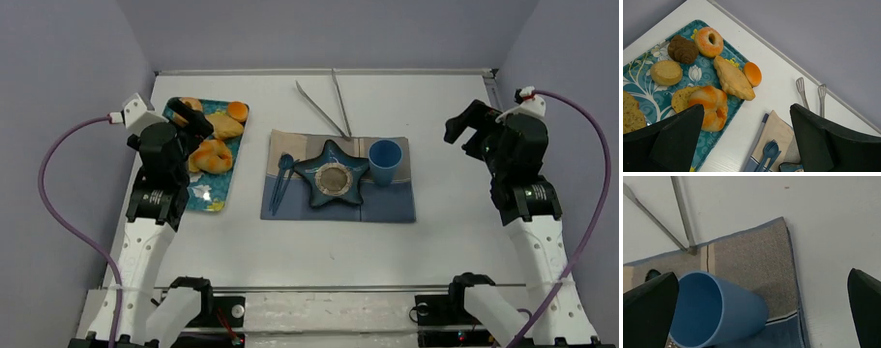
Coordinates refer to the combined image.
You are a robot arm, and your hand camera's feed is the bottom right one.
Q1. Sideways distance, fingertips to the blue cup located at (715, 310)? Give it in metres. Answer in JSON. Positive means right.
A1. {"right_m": -0.072}

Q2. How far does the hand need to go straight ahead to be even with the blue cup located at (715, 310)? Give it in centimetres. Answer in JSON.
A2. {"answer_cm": 10.2}

